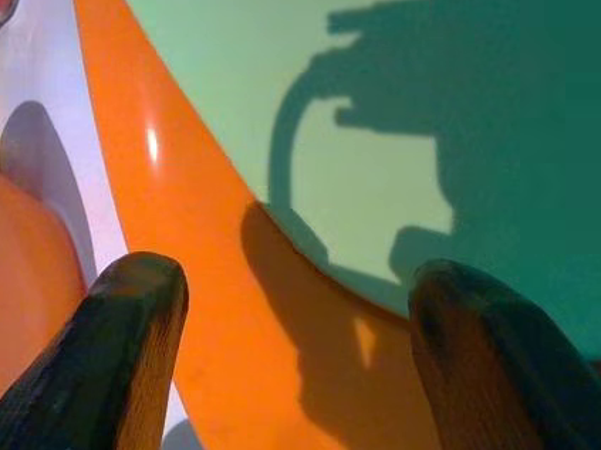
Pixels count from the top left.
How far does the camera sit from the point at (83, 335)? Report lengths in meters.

0.070 meters or so.

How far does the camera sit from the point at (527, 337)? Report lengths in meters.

0.073 meters or so.

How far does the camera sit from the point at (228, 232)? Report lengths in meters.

0.156 meters or so.

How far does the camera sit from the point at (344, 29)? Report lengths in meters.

0.128 meters or so.

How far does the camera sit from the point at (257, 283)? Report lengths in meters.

0.148 meters or so.

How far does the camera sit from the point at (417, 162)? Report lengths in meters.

0.120 meters or so.

